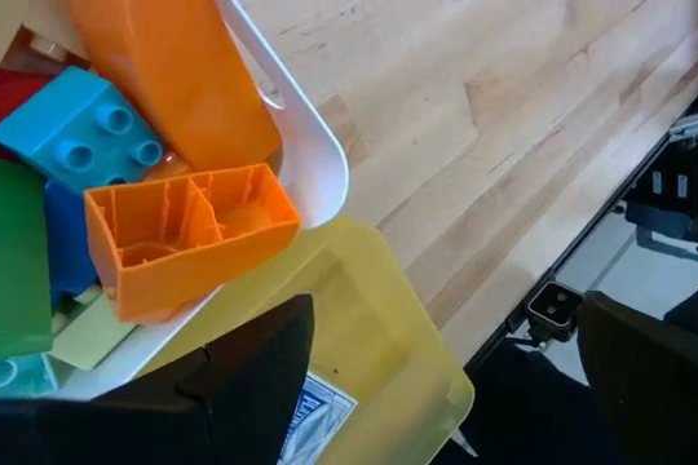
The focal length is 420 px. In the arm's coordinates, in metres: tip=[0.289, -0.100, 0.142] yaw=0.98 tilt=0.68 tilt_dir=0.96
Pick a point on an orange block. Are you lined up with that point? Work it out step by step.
Orange block: at (193, 233)
Where the gripper would land if it went straight down: (302, 227)
Gap right in the image ~ -0.038 m
Gap up in the image ~ 0.003 m
Image right, in the arm's axes = (cos(yaw), sin(yaw)) = (cos(0.98), sin(0.98)) = (0.557, 0.830)
Image up, in the arm's axes = (-sin(yaw), cos(yaw)) = (-0.830, 0.557)
Move = gap right * image right + gap up * image up = -0.038 * (0.557, 0.830) + 0.003 * (-0.830, 0.557) = (-0.024, -0.030) m
Target = tip + move = (0.289, -0.100) + (-0.024, -0.030) = (0.265, -0.130) m
Length of the move = sqrt((-0.024)**2 + (-0.030)**2) = 0.038 m
Lined up (within 0.02 m)? 0.038 >= 0.02, so no
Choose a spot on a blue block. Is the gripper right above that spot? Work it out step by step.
Blue block: at (83, 129)
Where the gripper would land if it went straight down: (302, 227)
Gap right in the image ~ -0.063 m
Gap up in the image ~ 0.043 m
Image right, in the arm's axes = (cos(yaw), sin(yaw)) = (cos(0.98), sin(0.98)) = (0.557, 0.830)
Image up, in the arm's axes = (-sin(yaw), cos(yaw)) = (-0.830, 0.557)
Move = gap right * image right + gap up * image up = -0.063 * (0.557, 0.830) + 0.043 * (-0.830, 0.557) = (-0.071, -0.028) m
Target = tip + move = (0.289, -0.100) + (-0.071, -0.028) = (0.218, -0.128) m
Length of the move = sqrt((-0.071)**2 + (-0.028)**2) = 0.076 m
Lined up (within 0.02 m)? 0.076 >= 0.02, so no
